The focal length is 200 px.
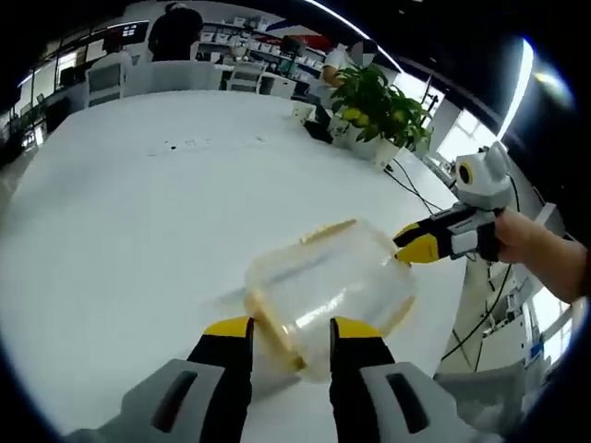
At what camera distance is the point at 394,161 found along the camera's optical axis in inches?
32.77

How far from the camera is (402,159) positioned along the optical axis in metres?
0.96

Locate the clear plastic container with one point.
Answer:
(328, 281)

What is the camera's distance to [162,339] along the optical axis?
12.6cm

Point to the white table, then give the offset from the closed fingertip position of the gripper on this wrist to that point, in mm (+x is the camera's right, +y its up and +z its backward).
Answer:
(138, 212), offset (-197, 71, -72)

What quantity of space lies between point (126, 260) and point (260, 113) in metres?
0.62

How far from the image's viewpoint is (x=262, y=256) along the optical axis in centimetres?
22.9

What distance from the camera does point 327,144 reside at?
584 millimetres

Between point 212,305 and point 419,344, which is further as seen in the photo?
point 419,344

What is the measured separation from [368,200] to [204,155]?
0.36m

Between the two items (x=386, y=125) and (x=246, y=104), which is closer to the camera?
(x=386, y=125)

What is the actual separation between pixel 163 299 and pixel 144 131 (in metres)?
0.40

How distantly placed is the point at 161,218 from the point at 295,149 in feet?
1.20

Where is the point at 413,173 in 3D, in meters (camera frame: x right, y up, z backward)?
(0.635, 0.291, -0.856)

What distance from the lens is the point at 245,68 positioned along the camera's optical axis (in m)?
2.02

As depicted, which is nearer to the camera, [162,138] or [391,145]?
[162,138]

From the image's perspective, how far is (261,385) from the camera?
13.3cm

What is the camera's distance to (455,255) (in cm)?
15.3

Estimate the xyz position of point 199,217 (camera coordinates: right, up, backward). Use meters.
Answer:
(-0.119, 0.014, -0.231)
